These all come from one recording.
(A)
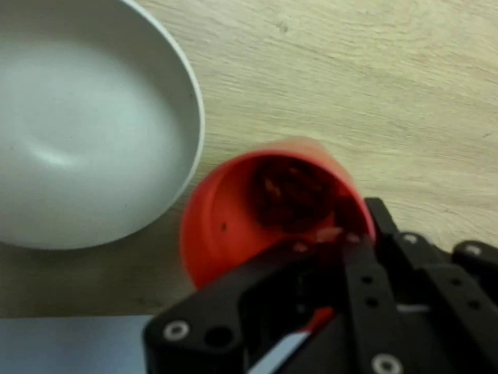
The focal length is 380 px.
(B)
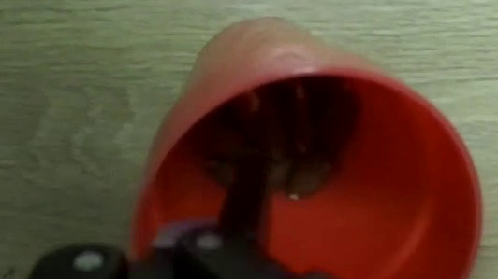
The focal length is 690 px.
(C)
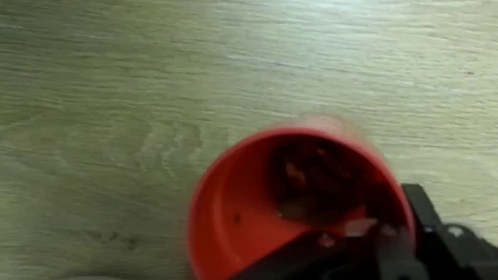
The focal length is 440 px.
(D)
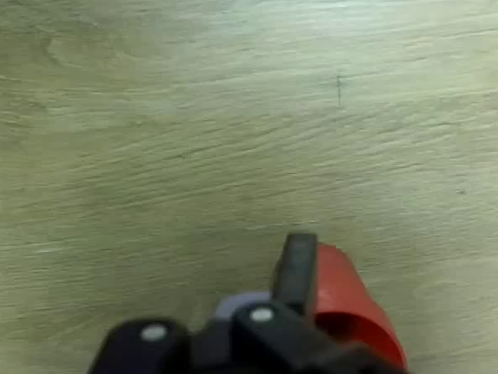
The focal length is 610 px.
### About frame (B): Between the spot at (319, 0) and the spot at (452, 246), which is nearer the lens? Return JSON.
{"value": "spot at (452, 246)"}

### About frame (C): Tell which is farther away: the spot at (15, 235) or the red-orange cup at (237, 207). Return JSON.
{"value": "spot at (15, 235)"}

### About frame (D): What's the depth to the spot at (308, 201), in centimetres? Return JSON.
{"value_cm": 36.9}

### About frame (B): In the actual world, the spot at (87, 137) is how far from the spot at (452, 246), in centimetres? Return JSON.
{"value_cm": 13.8}

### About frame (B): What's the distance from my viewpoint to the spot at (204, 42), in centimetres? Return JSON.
{"value_cm": 23.9}

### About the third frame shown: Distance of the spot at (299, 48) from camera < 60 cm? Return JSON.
{"value": true}

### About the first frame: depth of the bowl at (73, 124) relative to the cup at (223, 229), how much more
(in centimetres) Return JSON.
{"value_cm": 8.4}

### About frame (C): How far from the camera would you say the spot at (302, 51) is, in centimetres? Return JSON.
{"value_cm": 24.0}

